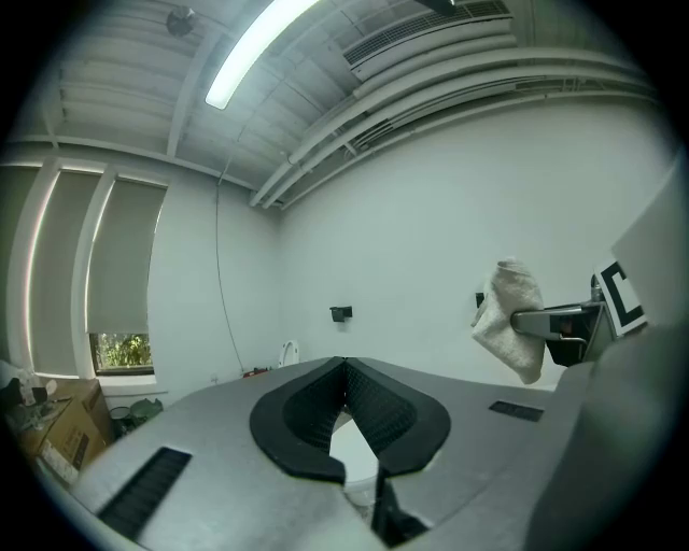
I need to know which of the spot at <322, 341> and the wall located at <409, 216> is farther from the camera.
I think the spot at <322, 341>.
